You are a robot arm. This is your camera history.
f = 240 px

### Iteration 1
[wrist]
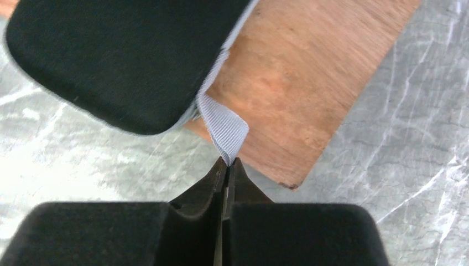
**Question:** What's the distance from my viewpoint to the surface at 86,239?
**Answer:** 3.0cm

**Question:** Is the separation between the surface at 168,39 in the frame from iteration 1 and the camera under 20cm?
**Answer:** yes


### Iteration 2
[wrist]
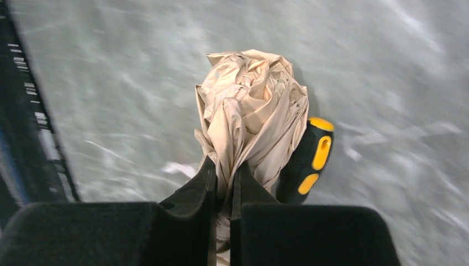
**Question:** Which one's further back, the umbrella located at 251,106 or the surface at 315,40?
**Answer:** the surface at 315,40

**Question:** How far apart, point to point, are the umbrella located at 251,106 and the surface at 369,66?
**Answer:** 9.0cm

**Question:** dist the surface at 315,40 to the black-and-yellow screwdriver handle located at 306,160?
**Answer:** 7.9cm

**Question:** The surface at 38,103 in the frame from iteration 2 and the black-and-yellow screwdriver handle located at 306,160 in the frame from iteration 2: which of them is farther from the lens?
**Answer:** the surface at 38,103 in the frame from iteration 2

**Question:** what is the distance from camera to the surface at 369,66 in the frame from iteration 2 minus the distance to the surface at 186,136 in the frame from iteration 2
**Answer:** -4.3cm

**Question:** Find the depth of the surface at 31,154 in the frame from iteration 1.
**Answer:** 14.7cm

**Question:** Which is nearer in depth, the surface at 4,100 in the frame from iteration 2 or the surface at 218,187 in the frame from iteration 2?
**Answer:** the surface at 218,187 in the frame from iteration 2

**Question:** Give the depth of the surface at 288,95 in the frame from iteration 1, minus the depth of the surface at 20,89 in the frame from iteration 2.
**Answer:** -6.7cm

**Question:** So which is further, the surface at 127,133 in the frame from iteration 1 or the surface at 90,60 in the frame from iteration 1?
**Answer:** the surface at 127,133 in the frame from iteration 1

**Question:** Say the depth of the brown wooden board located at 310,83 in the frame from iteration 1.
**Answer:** 16.1cm

